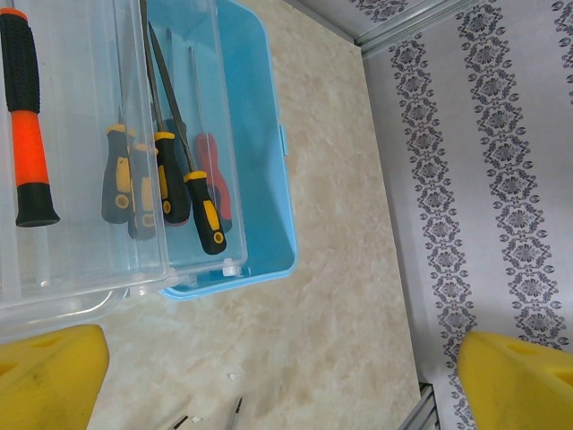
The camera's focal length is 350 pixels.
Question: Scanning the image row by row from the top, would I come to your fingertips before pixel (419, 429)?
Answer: Yes.

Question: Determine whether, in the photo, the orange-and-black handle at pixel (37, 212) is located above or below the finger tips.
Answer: In the photo, the orange-and-black handle at pixel (37, 212) is above the finger tips.

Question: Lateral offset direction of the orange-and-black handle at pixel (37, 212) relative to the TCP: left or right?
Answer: Left.

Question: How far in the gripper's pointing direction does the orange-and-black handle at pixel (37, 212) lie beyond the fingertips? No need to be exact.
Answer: Around 6cm forward.

